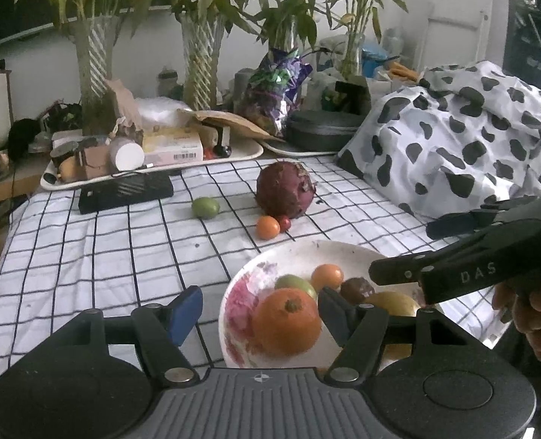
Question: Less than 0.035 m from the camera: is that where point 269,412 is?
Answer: nope

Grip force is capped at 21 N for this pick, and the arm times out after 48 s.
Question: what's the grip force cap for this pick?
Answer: 21 N

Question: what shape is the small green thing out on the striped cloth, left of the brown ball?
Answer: round, like a ball

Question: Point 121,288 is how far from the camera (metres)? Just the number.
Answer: 0.238

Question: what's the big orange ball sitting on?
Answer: the white plate

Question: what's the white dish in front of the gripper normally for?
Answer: holding or serving food

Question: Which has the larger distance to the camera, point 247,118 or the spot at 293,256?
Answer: point 247,118

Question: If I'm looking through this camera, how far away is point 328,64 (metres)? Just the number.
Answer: 1.065

